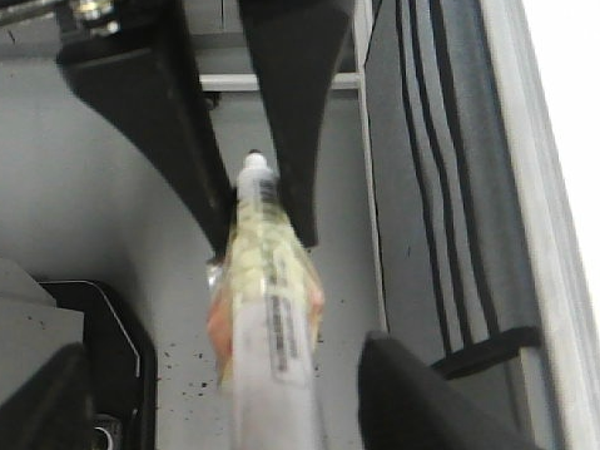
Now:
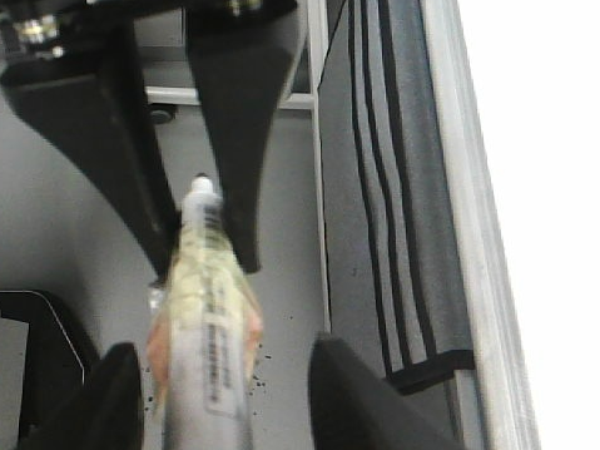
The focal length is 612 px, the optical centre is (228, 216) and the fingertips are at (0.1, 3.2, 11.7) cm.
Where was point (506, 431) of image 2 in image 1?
[579, 410]
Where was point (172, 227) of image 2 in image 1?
[228, 203]
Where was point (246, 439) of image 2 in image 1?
[316, 408]
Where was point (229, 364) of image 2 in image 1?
[294, 334]
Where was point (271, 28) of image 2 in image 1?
out of view
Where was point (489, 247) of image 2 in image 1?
[556, 216]
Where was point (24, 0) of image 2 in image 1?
out of view
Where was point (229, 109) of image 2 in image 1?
[285, 76]
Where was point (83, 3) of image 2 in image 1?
out of view
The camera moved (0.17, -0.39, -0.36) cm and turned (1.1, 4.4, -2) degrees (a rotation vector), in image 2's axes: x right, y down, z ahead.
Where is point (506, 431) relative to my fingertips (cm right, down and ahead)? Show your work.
Match in image 1: (579, 410)
Lens distortion: small
With the camera's turn undone = (579, 410) rotated by (-1.1, -4.4, 2) degrees = (514, 426)
Shift in x = 514 - 506 = 8 px, too small to triangulate
Depth by eye ~ 25.2 cm
Right of the camera ~ 11.3 cm
Down from the camera ~ 8.8 cm
From the fingertips = (right, down, depth) - fingertips = (11.3, 8.8, 25.2) - (0.1, 3.2, 11.7) = (11.2, 5.6, 13.5) cm
Would closing now pinch that exact spot? no
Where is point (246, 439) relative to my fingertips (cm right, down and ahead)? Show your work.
Match in image 1: (316, 408)
Lens distortion: small
With the camera's turn undone = (316, 408) rotated by (-1.1, -4.4, 2) degrees = (262, 422)
Shift in y = 422 - 439 = -17 px
Pixels from centre = 422 - 216 = 206 px
Depth = (focal length * move down - pixels from centre * move ahead) / shift = (612 * (-0.39) - 206 * (-0.36)) / (-17) = (-238.68 - (-74.16)) / (-17) = -164.52 / (-17) = 9.7 cm
Right of the camera = (x - centre x) * depth / focal length = (246 - 228) * 9.7 / 612 = 0.3 cm
Down from the camera = (y - centre y) * depth / focal length = (439 - 216) * 9.7 / 612 = 3.5 cm
From the fingertips = (right, down, depth) - fingertips = (0.3, 3.5, 9.7) - (0.1, 3.2, 11.7) = (0.2, 0.3, -2.0) cm
Would closing now pinch that exact spot? yes
